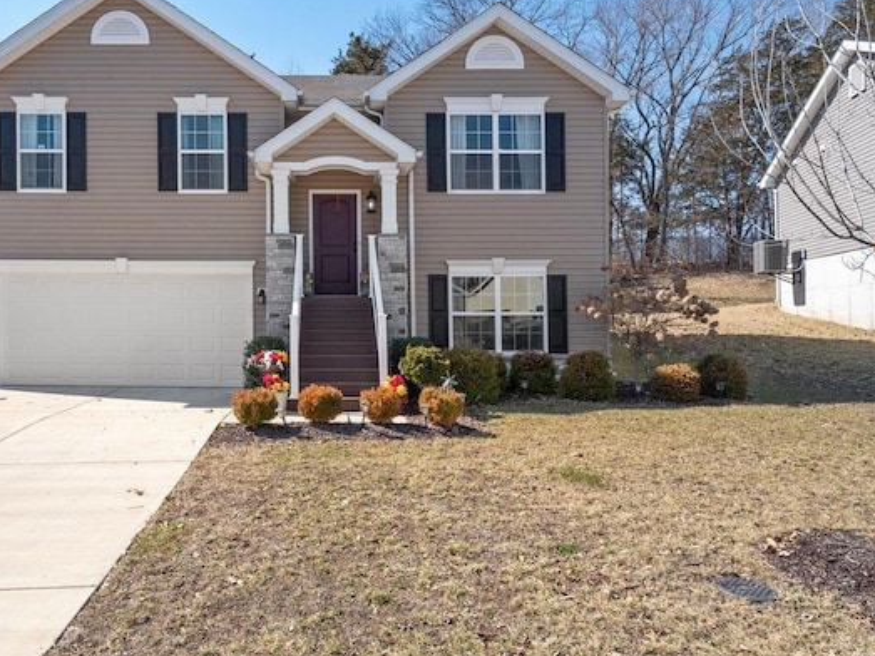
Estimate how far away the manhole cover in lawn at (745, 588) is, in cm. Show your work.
Edge pixels: (715, 579), (776, 598)
Physical span: about 37.4 cm
Span in pixels = sqrt((776 - 715)^2 + (598 - 579)^2) = 64 px
Focal length: about 650 px
Distance from the camera = focal length * physical span / span in pixels = 650 * 37.4 / 64 = 379.8 cm
